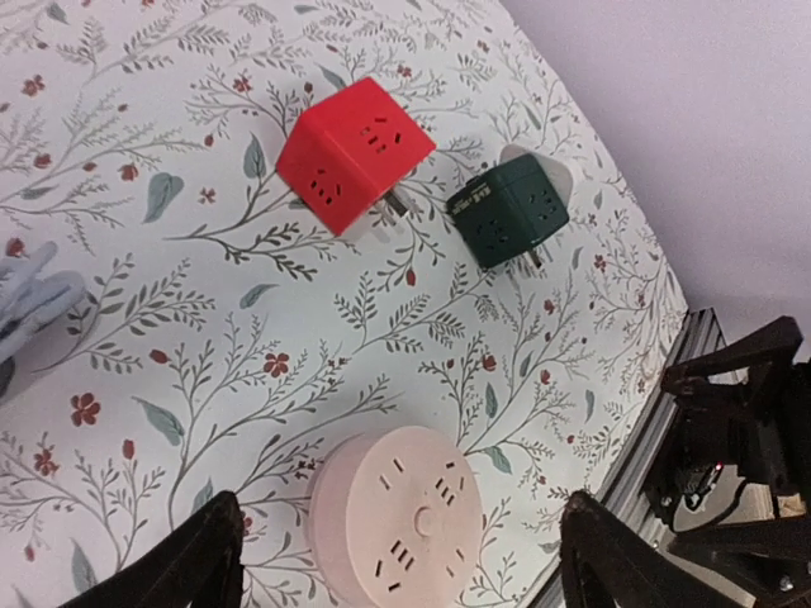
Prompt: A guess about which side of the red plug the dark green adapter is on turned out incorrect. Which side was guessed, right or left?
[A] left
[B] right
Response: [A] left

Prompt: Is pulling the dark green adapter to the left in the photo a way to move it away from the red plug?
[A] no
[B] yes
Response: [A] no

